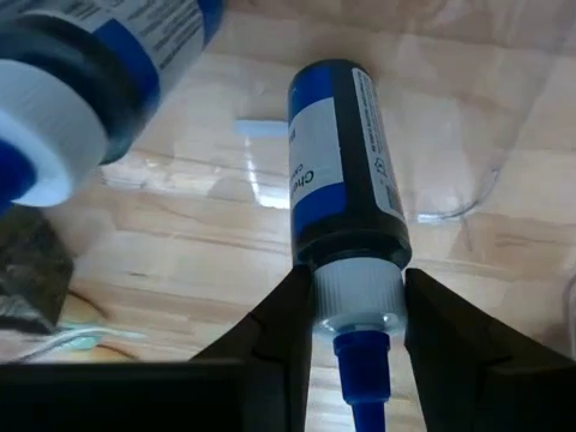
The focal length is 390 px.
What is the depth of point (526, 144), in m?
0.176
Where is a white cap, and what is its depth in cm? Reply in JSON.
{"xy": [360, 282], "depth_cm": 9.7}
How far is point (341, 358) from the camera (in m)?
0.096
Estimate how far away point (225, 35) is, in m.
0.156
